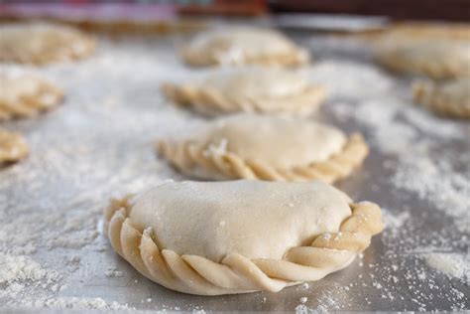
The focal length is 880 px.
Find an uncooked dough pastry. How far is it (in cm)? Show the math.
Position in the image: (239, 234)
Edge pixels: (108, 235), (382, 228)
Size in the image = sqrt((382 - 108)**2 + (235 - 228)**2) = 274 px
True size ~ 12.8 cm
Depth = focal length * true size / size in the image = 880 * 12.8 / 274 = 41.1 cm
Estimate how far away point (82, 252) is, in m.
0.434
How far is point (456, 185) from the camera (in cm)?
52.4
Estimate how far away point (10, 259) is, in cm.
42.1
